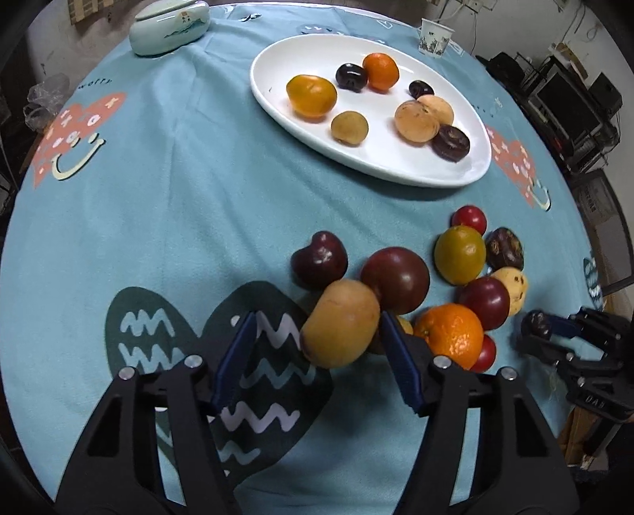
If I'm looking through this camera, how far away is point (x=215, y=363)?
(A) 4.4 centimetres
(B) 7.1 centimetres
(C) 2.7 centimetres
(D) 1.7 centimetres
B

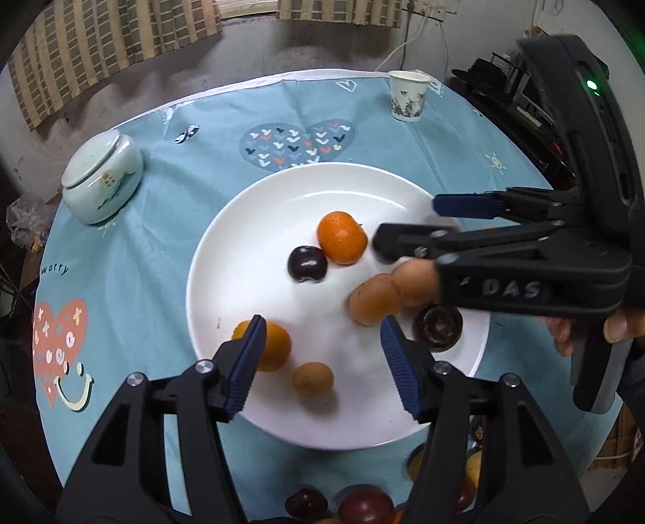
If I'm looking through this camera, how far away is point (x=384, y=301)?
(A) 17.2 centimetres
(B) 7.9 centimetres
A

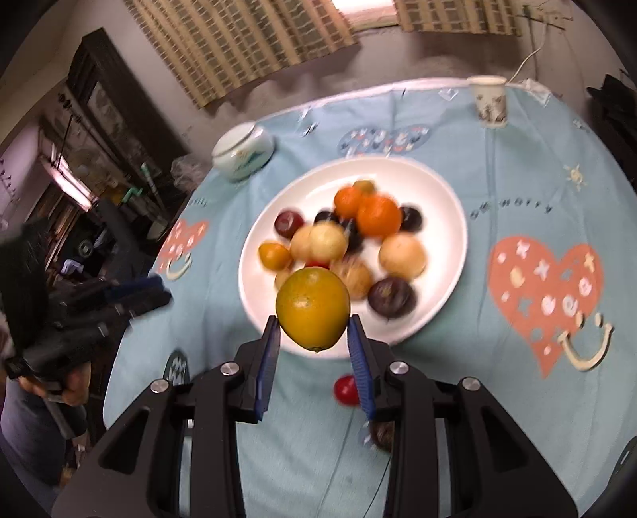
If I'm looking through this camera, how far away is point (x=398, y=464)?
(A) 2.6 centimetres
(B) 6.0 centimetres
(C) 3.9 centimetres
C

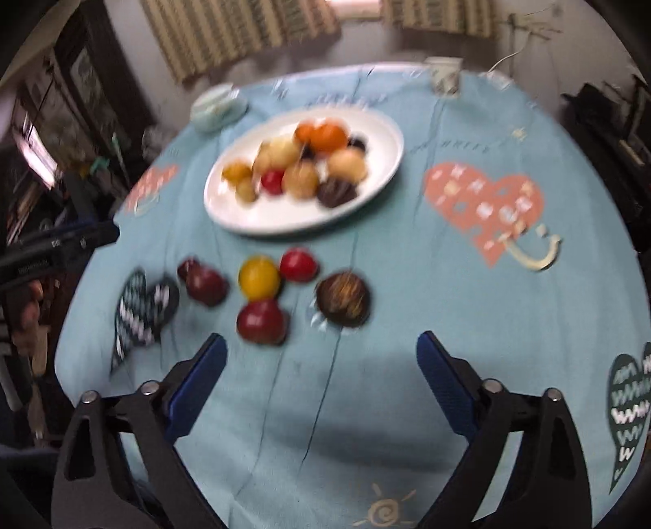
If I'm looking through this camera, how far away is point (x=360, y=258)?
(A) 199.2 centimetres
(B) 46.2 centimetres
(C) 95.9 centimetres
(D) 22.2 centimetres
D

